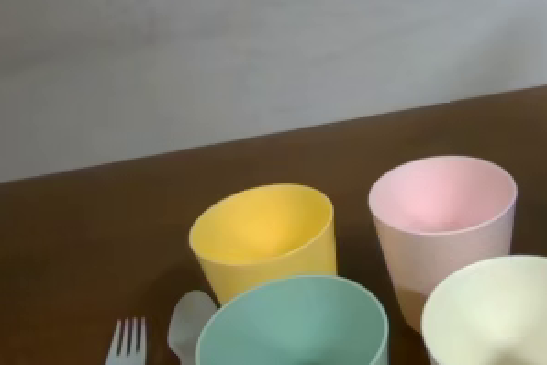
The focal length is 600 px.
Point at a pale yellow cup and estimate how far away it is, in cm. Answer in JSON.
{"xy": [261, 235], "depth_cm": 35.2}
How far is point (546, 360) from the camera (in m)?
0.269
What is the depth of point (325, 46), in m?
0.585
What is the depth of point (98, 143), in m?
0.626
